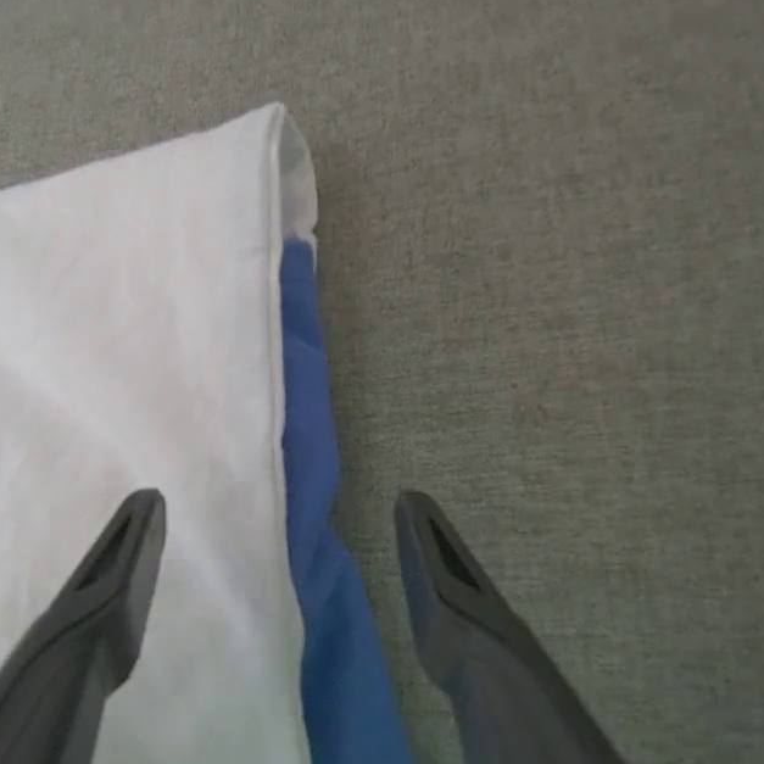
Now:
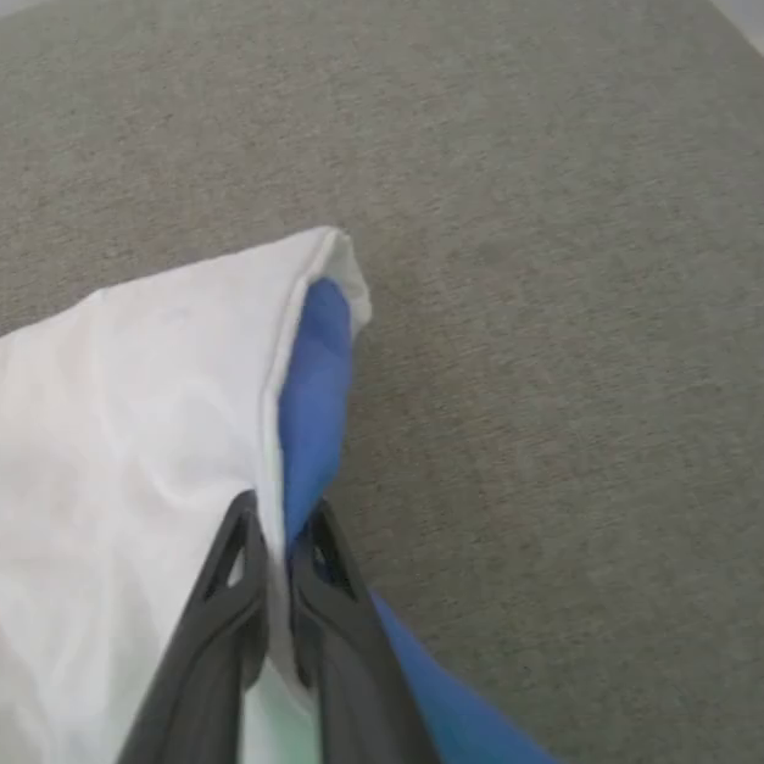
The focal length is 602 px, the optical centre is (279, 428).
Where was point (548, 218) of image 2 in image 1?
out of view
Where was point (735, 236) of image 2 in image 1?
out of view
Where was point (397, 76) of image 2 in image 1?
out of view
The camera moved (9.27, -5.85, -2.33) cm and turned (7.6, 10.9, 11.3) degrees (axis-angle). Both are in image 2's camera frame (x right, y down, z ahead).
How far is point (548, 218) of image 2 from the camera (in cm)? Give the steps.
Same point in image 1: out of view, so can't triangulate
Estimated depth ≈ 18.8 cm
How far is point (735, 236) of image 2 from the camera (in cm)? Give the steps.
Same point in image 1: out of view, so can't triangulate
Estimated depth ≈ 18.1 cm
